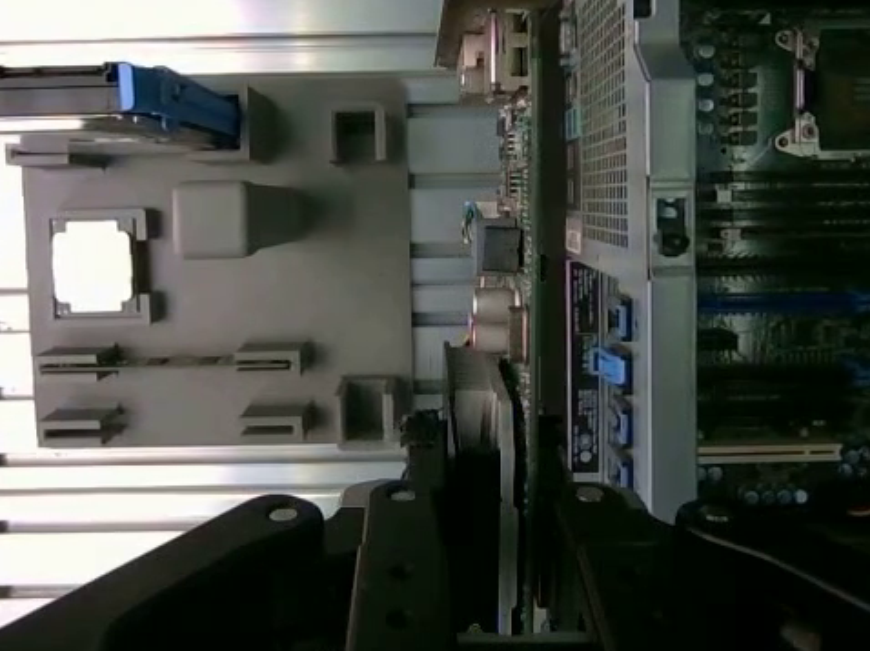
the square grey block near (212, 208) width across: 1 inch.
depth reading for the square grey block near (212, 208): 10 inches.
